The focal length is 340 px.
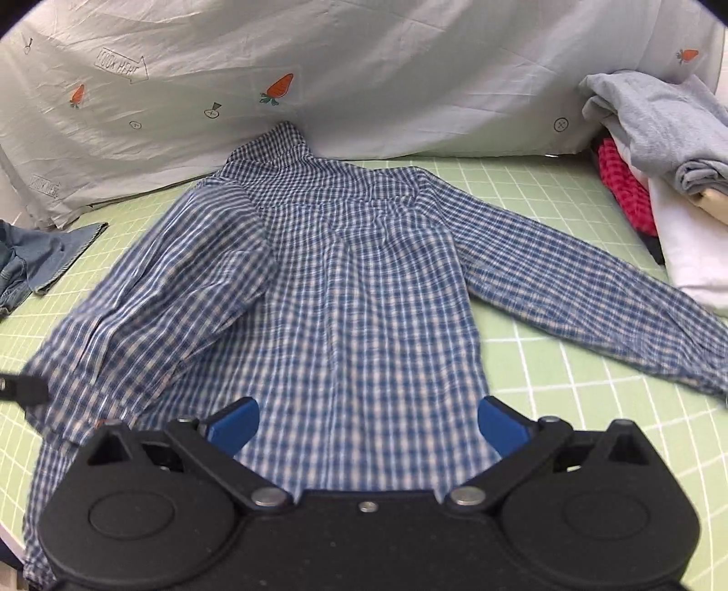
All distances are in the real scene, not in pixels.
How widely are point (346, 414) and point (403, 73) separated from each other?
1.451 feet

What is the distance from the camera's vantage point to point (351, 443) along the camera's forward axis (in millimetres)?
208

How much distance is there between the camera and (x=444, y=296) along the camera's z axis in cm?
28.9

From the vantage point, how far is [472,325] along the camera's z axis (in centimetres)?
26.5

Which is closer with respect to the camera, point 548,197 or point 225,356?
point 225,356

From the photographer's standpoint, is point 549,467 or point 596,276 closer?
point 549,467

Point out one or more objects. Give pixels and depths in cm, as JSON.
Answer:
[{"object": "shirt", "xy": [364, 296], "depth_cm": 30.0}]

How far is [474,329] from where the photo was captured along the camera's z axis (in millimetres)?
262

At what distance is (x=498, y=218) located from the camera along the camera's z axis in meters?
0.361

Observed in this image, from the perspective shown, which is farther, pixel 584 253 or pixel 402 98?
pixel 402 98

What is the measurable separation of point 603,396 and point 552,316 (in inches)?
3.24

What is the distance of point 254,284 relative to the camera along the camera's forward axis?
0.289m

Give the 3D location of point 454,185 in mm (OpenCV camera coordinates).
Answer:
(117, -181, 445)

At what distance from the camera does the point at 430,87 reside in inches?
15.75

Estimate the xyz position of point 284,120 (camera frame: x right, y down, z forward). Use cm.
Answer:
(-14.5, -32.3, 48.8)

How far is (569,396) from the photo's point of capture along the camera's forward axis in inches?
8.84

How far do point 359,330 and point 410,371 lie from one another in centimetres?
5.5

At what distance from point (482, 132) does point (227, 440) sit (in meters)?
0.502
